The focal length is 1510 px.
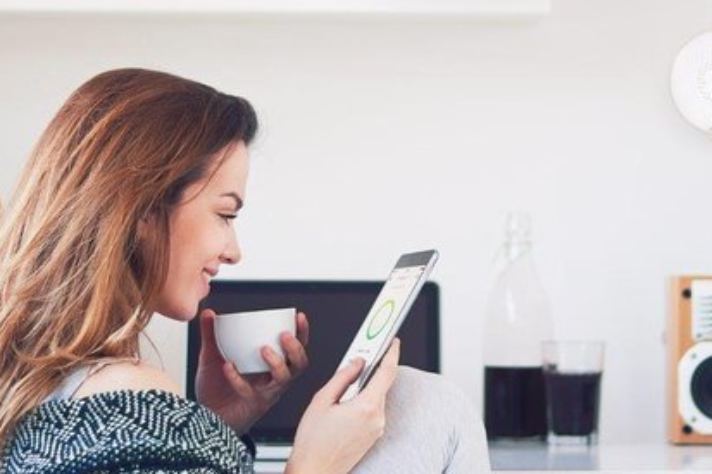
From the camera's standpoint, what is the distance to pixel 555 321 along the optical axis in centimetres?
257

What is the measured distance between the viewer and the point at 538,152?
101 inches

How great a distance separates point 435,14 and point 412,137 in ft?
0.83

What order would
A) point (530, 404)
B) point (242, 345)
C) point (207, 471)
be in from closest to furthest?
1. point (207, 471)
2. point (242, 345)
3. point (530, 404)

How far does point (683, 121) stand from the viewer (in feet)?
8.44

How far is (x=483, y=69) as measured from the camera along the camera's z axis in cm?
258

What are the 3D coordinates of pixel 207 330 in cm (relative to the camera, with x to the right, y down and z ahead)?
(-18, 11, 185)

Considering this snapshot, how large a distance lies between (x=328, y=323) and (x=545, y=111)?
1.81 ft

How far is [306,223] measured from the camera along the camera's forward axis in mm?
2576

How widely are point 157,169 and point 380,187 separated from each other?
1.19 meters

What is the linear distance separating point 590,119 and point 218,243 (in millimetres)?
1233

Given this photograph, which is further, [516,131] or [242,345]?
[516,131]

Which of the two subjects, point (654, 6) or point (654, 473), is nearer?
point (654, 473)

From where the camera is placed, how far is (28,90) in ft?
8.45

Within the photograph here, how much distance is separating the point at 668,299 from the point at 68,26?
1.10 metres

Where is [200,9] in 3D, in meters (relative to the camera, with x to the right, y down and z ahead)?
(-0.24, -0.36, 2.37)

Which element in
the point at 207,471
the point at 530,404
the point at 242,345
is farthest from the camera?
the point at 530,404

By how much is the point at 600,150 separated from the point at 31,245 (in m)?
1.41

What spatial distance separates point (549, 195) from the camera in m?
2.57

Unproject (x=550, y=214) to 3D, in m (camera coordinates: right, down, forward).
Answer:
(0.33, -0.04, 2.57)

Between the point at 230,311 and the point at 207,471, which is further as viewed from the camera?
the point at 230,311

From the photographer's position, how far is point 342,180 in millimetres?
2575

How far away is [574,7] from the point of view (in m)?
2.58
